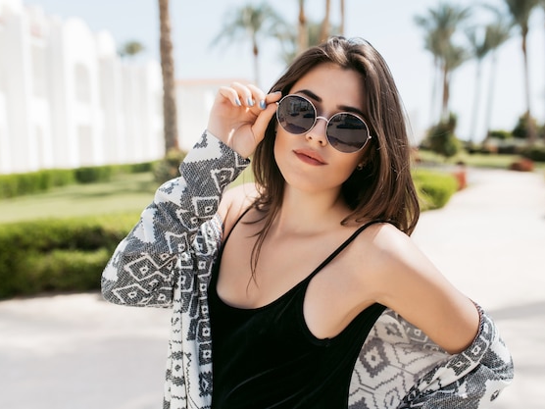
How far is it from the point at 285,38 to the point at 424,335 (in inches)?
1482

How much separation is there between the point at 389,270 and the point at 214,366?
1.93 feet

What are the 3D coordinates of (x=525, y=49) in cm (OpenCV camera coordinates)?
(1771, -1083, 3693)

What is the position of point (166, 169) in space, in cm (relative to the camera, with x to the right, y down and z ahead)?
(-257, -85, 1301)

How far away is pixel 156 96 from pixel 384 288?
38.5 m

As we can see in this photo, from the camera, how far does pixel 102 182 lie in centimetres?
2197

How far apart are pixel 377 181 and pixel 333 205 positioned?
0.17m

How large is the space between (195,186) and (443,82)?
51767 mm

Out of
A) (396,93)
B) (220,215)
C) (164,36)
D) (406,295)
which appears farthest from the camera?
(164,36)

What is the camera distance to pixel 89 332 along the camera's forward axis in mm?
5345

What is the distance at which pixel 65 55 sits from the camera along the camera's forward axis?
75.9ft

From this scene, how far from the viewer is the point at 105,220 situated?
709cm

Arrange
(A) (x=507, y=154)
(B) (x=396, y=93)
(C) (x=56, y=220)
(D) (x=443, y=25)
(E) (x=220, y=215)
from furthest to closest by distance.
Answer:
(D) (x=443, y=25), (A) (x=507, y=154), (C) (x=56, y=220), (E) (x=220, y=215), (B) (x=396, y=93)

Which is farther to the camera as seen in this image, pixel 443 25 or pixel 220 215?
pixel 443 25

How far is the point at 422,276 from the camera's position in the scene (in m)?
1.20

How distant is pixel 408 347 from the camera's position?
142cm

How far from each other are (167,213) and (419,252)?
0.68m

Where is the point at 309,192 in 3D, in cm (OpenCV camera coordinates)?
(11, -3, 154)

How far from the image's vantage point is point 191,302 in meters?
1.49

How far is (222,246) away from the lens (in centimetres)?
165

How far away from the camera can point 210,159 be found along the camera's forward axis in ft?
4.86

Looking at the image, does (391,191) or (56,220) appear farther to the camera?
(56,220)

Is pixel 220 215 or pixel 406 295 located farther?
pixel 220 215
